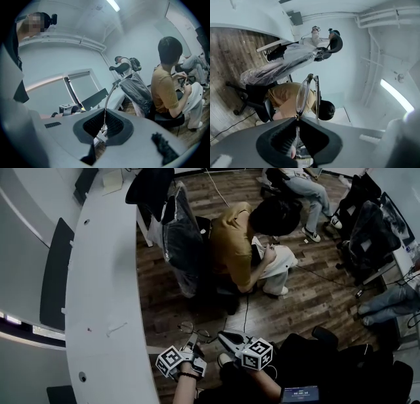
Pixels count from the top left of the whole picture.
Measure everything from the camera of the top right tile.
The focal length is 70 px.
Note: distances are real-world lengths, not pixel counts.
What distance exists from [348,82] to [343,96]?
0.76 metres

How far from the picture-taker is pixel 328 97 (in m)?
3.34

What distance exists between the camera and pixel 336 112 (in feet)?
11.29

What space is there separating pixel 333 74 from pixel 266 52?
7.852ft

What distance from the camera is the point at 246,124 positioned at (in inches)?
23.27

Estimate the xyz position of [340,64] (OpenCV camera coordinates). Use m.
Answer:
(0.995, -0.737, 2.611)

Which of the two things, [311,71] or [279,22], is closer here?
[279,22]

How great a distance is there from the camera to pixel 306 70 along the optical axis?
261.0 centimetres

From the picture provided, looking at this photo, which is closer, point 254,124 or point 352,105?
point 254,124

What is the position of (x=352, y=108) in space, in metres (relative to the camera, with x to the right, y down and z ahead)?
(1.977, 1.238, 3.401)

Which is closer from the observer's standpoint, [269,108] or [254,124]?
[269,108]

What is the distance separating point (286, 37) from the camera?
740 mm

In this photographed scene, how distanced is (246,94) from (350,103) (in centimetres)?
421.8

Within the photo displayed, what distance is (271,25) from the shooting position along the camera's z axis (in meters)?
0.38

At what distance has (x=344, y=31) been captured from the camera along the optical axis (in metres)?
2.04

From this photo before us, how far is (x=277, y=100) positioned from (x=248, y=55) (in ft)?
3.34

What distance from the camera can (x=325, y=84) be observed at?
2.97 m
